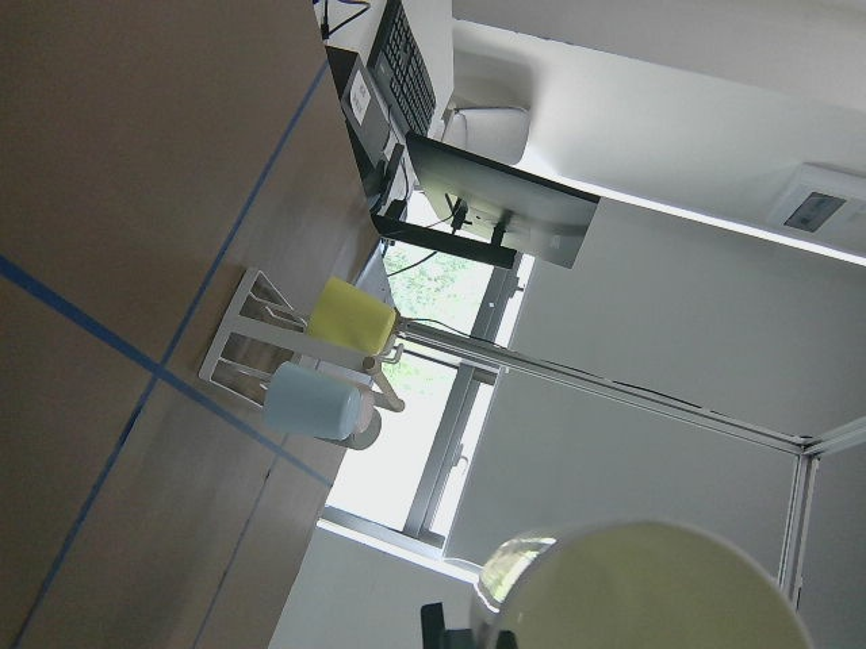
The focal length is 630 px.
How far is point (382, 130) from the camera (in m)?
1.077
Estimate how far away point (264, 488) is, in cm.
94.8
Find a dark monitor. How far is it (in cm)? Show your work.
Location: (524, 212)
Edges: (417, 177), (585, 234)
Apparent span = √((585 − 417)² + (234 − 177)²) = 177 px
True span ≈ 31.4 cm
Depth = focal length × true span ÷ apparent span = 630 × 31.4 ÷ 177 = 111.8 cm
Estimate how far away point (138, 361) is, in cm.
55.2
